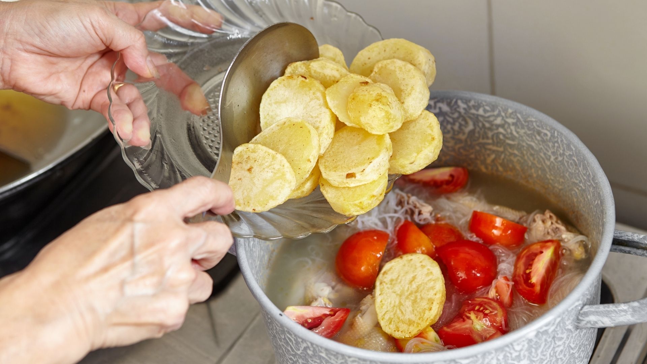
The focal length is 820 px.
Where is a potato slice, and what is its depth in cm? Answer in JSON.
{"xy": [397, 53], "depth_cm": 57.0}
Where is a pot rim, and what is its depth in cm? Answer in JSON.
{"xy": [494, 342], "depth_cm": 45.2}
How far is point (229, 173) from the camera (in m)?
0.520
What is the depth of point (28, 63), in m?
0.627
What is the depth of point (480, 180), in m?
0.654
